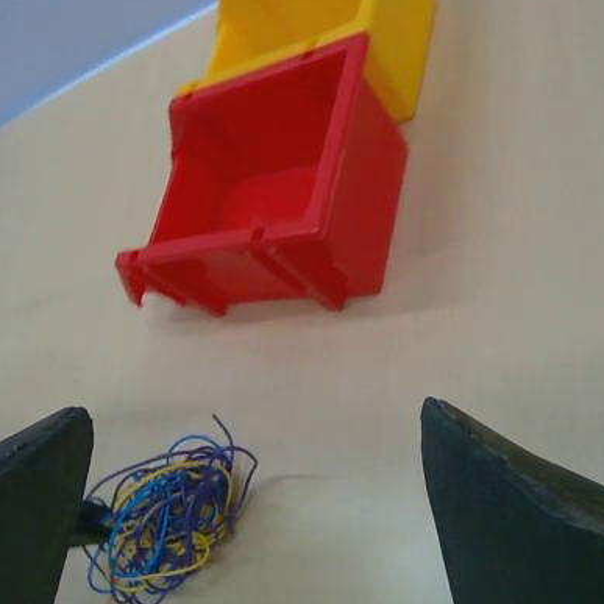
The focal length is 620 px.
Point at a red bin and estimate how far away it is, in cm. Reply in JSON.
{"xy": [278, 208], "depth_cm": 40.9}
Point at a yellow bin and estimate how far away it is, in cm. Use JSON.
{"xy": [284, 5], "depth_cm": 43.8}
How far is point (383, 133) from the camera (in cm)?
33.3
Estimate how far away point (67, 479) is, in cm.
13.1
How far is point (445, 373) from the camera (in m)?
0.29
